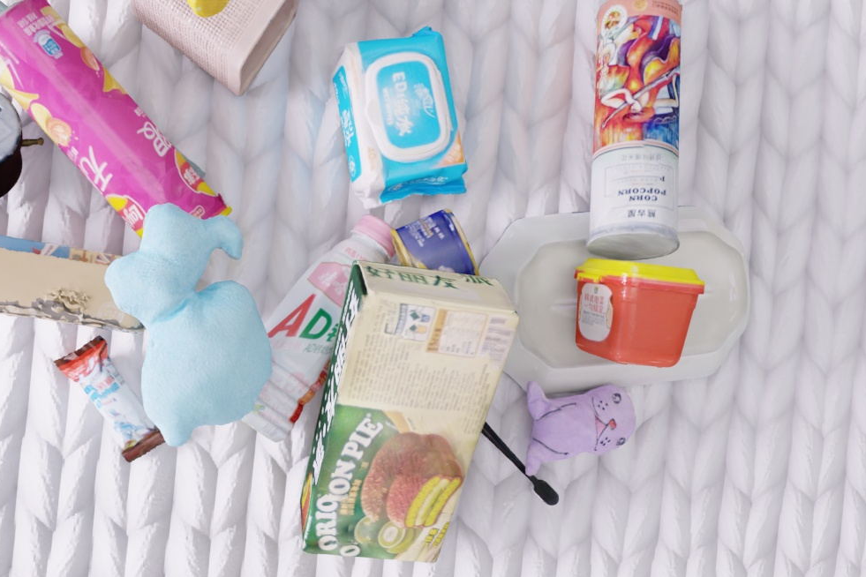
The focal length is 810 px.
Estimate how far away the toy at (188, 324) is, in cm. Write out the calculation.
Edge pixels: (156, 204), (224, 424)
Real size ~ 16.7 cm
Size in the image = sqrt((224 - 156)**2 + (424 - 204)**2) = 230 px
Distance = focal length * real size / size in the image = 810 * 16.7 / 230 = 58.8 cm
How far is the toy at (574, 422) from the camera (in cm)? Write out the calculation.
Edge pixels: (532, 427), (636, 427)
Real size ~ 9.1 cm
Size in the image = 636 - 532 = 104 px
Distance = focal length * real size / size in the image = 810 * 9.1 / 104 = 70.9 cm
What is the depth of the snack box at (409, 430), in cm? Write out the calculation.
Edge pixels: (436, 270), (369, 558)
Real size ~ 22.6 cm
Size in the image = sqrt((436 - 369)**2 + (558 - 270)**2) = 296 px
Distance = focal length * real size / size in the image = 810 * 22.6 / 296 = 61.8 cm
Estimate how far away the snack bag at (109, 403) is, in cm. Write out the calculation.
Edge pixels: (76, 349), (140, 457)
Real size ~ 10.2 cm
Size in the image = sqrt((140 - 76)**2 + (457 - 349)**2) = 126 px
Distance = focal length * real size / size in the image = 810 * 10.2 / 126 = 65.6 cm
